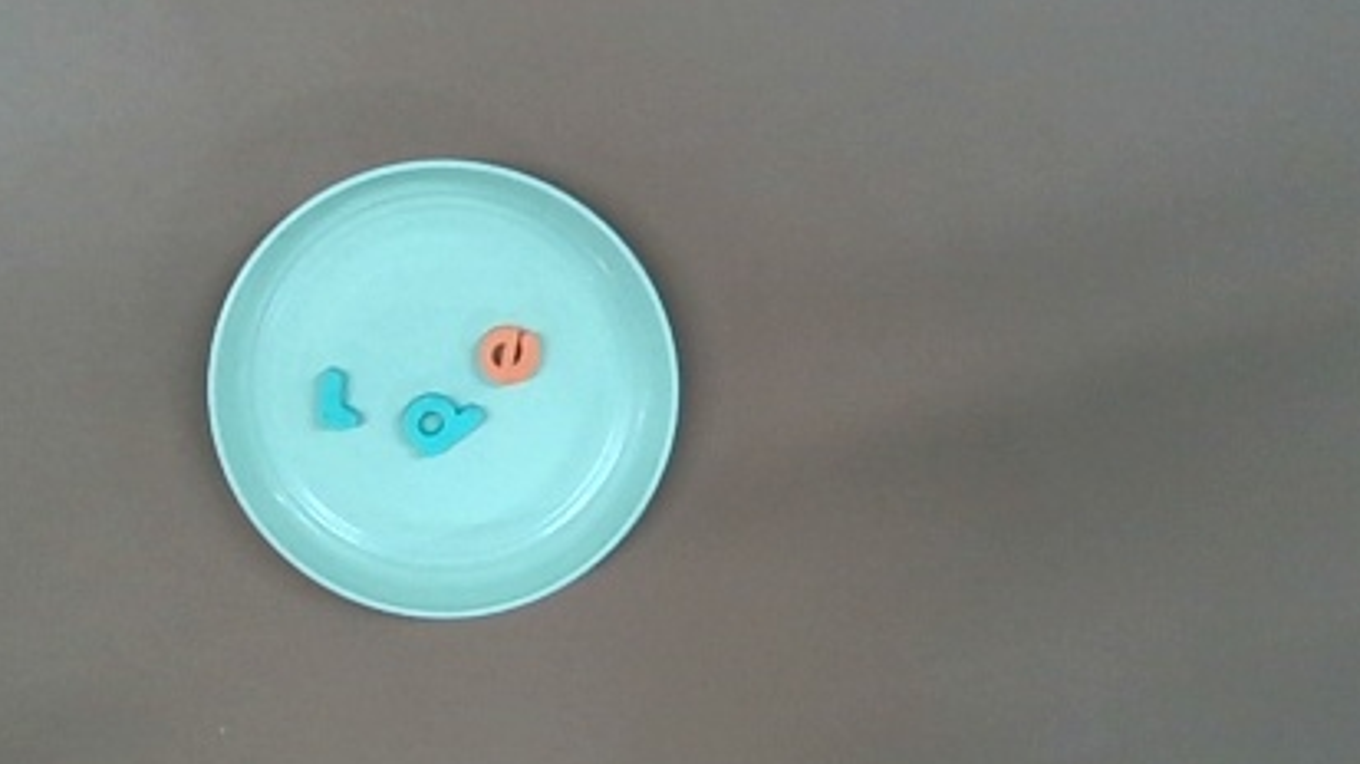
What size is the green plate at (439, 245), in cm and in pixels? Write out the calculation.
Actual size ~ 20.0 cm
Edges: (209, 390), (680, 390)
Apparent size = 680 - 209 = 471 px
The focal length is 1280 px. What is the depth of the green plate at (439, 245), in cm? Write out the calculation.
Depth = focal length * actual size / apparent size = 1280 * 20.0 / 471 = 54.4 cm
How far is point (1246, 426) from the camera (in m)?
0.577
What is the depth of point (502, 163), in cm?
54.2
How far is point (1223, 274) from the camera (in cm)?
56.0
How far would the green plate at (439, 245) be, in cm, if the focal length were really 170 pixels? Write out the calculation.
Depth = focal length * actual size / apparent size = 170 * 20.0 / 471 = 7.2 cm
